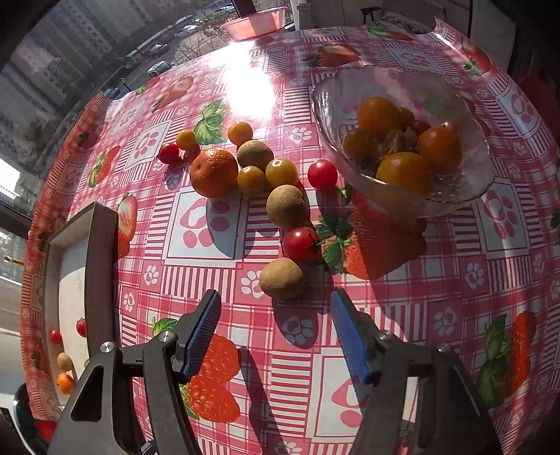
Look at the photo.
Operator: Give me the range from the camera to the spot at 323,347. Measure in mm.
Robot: Approx. 115 mm.
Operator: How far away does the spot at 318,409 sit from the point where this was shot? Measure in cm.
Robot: Approx. 10.2 cm.
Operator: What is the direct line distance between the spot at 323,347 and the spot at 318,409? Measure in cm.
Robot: Approx. 4.4 cm.
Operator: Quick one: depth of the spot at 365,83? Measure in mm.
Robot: Approx. 120 mm.
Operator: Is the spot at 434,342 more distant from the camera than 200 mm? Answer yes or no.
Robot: No.
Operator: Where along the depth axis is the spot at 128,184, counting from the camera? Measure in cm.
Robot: Approx. 21.4 cm.
